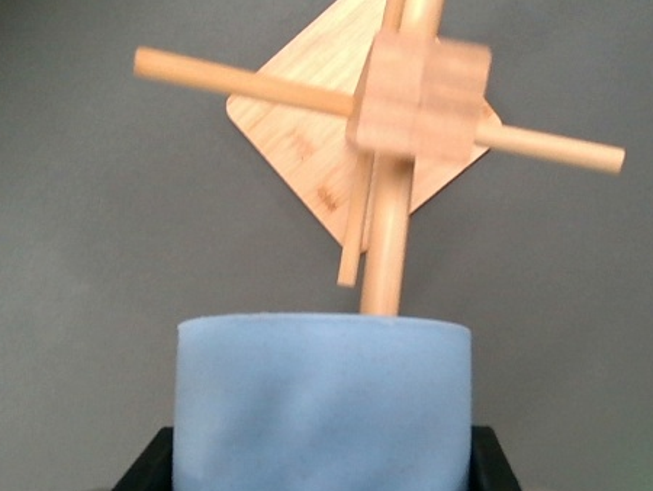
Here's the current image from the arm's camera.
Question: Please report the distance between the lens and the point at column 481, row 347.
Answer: 19.1in.

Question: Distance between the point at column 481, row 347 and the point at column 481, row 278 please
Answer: 2.5in.

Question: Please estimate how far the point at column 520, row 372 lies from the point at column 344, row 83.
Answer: 11.4in.

